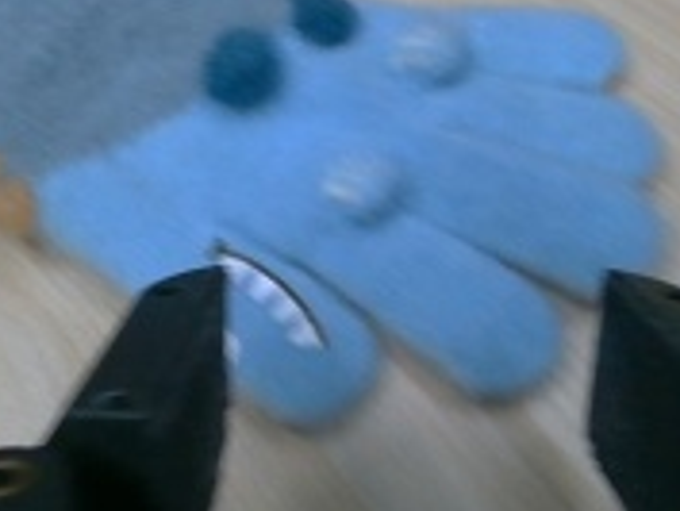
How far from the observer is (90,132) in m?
0.142

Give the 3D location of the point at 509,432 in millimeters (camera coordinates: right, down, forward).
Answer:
(25, 26, 124)

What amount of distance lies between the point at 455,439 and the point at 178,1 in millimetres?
90

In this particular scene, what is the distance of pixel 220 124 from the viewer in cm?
14.2

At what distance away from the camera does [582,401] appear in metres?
0.125

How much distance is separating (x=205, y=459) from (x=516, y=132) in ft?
0.272

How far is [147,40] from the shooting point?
5.80 inches

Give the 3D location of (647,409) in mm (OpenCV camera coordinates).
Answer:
(30, 15, 83)

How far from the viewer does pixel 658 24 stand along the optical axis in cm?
15.8

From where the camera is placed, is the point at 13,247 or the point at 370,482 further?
the point at 13,247

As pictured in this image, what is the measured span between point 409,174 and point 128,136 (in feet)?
0.157

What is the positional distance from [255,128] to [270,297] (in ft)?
0.101

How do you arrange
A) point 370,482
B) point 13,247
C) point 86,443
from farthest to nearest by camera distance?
point 13,247
point 370,482
point 86,443

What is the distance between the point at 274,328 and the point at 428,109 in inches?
1.83

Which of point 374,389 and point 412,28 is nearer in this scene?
point 374,389

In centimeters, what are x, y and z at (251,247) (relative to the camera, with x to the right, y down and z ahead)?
(-1.4, -0.1, 13.3)

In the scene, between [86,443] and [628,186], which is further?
[628,186]

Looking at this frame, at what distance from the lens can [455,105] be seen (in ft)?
0.469

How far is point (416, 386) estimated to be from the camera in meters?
0.128

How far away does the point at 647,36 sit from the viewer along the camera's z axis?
0.157 metres

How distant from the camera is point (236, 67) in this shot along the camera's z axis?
14.1 centimetres

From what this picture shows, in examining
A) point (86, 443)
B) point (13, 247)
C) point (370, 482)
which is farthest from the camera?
point (13, 247)
